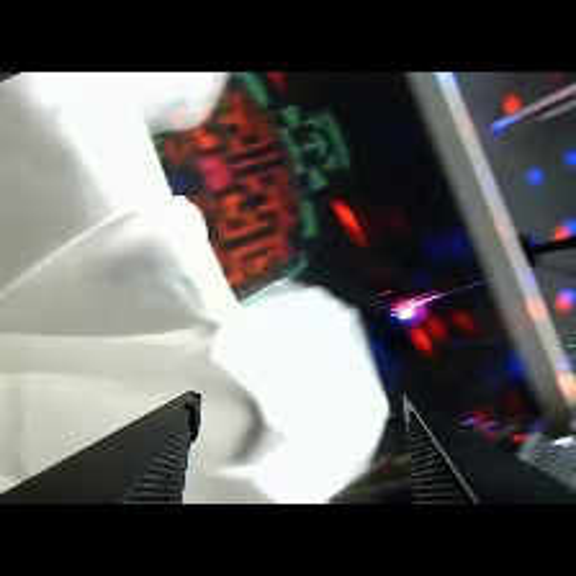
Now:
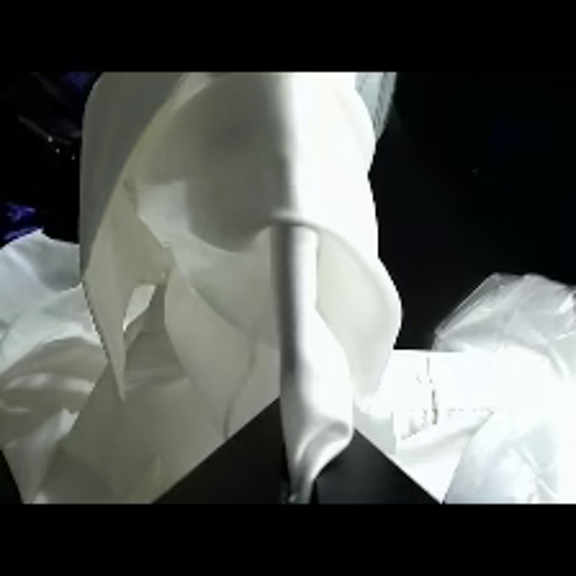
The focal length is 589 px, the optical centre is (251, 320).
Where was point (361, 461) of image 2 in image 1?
on the gripper
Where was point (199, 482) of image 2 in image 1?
on the gripper
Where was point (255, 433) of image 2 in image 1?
on the gripper
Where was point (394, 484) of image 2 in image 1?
on the gripper
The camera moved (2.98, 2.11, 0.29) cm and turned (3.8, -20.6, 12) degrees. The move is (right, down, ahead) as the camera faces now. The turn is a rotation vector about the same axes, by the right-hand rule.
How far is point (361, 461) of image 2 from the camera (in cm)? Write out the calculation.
In image 1: it moves with the camera, so can't triangulate
Estimated depth ~ 11.9 cm
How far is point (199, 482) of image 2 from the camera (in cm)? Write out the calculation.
In image 1: it moves with the camera, so can't triangulate
Estimated depth ~ 11.0 cm
